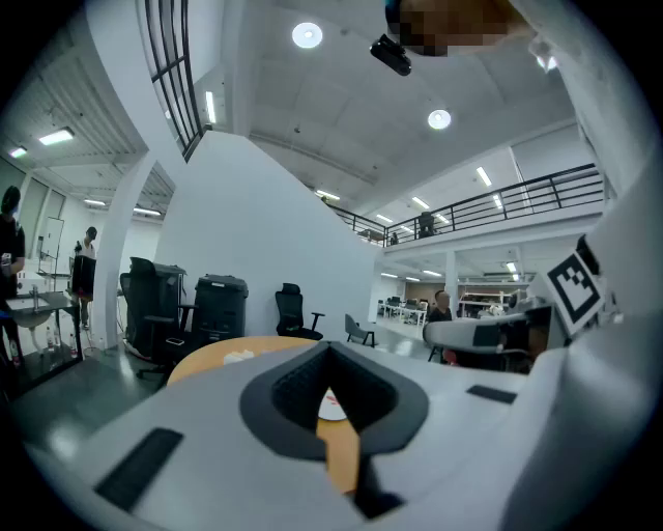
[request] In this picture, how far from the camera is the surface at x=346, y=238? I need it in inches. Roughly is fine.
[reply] 125 in
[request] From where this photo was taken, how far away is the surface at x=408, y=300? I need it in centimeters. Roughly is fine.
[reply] 563 cm
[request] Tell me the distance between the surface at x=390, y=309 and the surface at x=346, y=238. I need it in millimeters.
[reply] 4041 mm
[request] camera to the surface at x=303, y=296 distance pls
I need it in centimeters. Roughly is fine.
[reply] 259 cm
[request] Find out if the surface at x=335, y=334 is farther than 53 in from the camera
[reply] yep
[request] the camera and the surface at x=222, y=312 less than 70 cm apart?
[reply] nope
